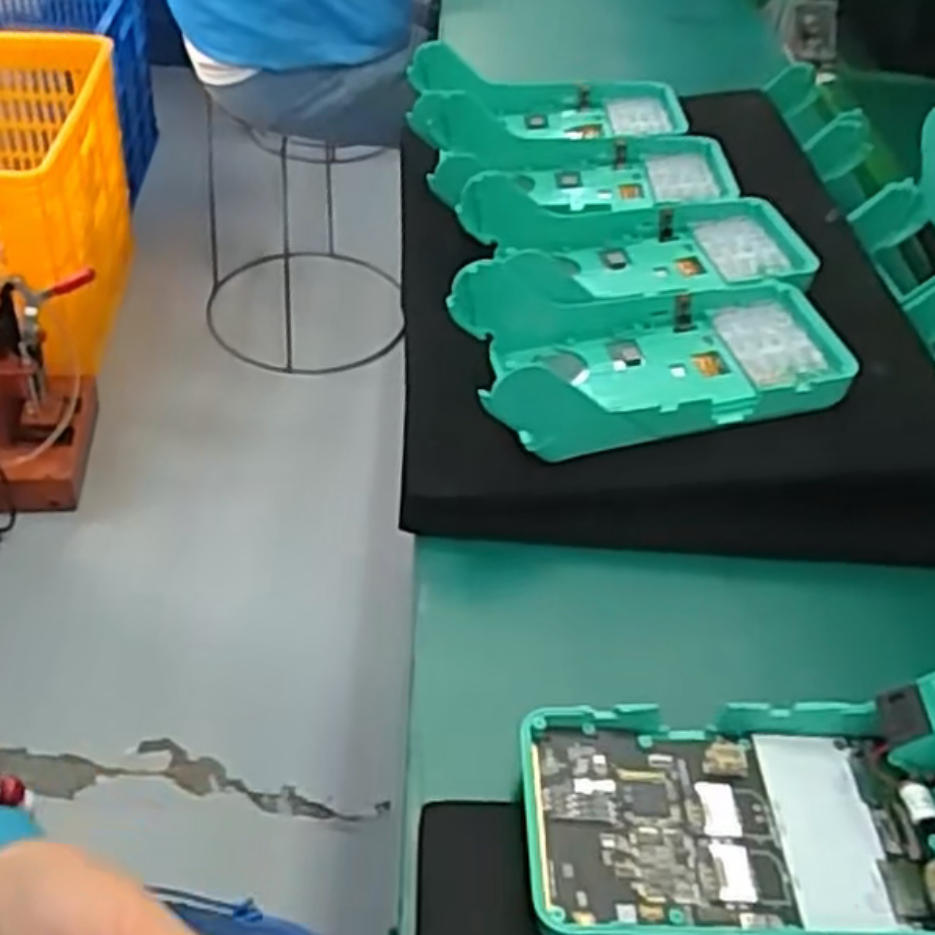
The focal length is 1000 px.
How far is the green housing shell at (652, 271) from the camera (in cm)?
51.6
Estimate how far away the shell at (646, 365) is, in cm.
46.0
